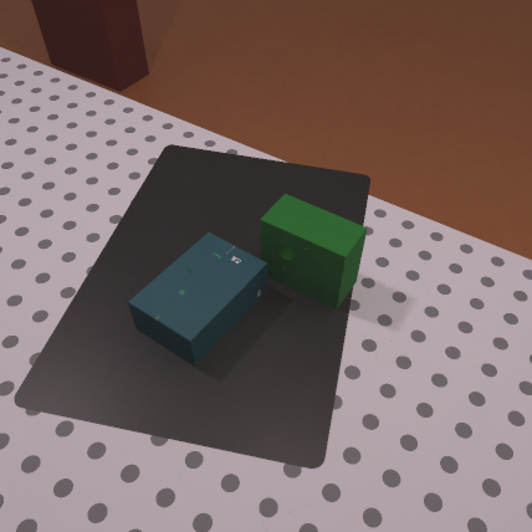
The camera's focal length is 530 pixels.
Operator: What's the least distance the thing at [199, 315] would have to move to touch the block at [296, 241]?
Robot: About 1.6 cm.
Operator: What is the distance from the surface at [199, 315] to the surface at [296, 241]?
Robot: About 12.7 cm.
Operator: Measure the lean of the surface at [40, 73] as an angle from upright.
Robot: About 90°.
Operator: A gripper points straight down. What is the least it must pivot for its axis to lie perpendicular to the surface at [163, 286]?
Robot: About 0°.
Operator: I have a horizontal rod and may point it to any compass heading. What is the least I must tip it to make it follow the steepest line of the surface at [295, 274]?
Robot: About 90°.
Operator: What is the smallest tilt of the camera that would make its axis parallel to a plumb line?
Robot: About 43°.
